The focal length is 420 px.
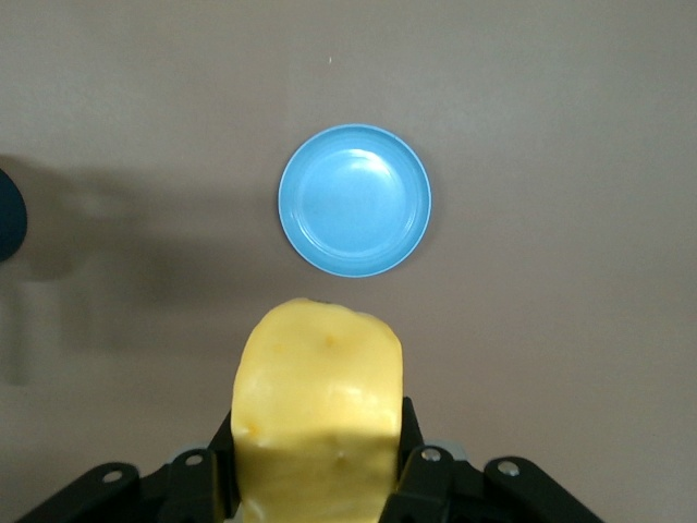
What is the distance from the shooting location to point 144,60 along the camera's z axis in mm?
528

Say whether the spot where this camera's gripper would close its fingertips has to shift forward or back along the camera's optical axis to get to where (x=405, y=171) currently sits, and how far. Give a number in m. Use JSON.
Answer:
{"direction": "forward", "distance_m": 0.380}

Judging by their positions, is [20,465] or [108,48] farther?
[20,465]

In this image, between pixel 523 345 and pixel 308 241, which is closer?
pixel 308 241

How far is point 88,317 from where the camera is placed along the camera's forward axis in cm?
62.0

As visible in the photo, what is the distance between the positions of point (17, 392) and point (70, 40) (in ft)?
1.73

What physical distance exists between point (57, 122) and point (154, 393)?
16.06 inches

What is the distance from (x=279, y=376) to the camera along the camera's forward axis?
0.406ft

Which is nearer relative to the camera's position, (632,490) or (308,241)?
(308,241)

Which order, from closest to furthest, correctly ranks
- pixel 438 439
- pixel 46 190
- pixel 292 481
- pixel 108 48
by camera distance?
1. pixel 292 481
2. pixel 108 48
3. pixel 46 190
4. pixel 438 439

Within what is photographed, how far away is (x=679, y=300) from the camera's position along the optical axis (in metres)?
0.58

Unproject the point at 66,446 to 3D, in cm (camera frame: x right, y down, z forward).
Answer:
(-46.0, 29.6, 67.5)

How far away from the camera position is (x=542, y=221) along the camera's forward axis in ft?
1.85

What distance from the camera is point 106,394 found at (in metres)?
0.65

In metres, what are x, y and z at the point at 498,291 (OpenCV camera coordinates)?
(0.206, 0.040, 0.590)

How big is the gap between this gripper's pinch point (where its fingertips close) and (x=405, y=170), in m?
0.43

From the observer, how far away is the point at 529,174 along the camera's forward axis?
548 mm

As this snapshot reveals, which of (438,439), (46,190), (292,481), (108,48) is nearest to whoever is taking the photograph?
(292,481)

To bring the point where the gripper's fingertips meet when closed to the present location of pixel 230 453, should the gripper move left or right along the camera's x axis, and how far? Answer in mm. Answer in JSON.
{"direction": "left", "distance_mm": 24}

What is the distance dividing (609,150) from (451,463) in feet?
1.84

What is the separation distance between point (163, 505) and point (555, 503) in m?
0.09

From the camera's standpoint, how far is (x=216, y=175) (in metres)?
0.56

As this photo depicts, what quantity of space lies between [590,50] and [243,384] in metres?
0.58

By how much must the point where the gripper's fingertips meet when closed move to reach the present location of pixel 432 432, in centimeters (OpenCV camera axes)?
(13.7, 20.1, 48.5)

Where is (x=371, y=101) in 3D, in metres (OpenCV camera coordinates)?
(0.026, -0.204, 0.532)

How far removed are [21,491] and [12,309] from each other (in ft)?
1.07

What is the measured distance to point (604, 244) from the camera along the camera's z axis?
569 millimetres
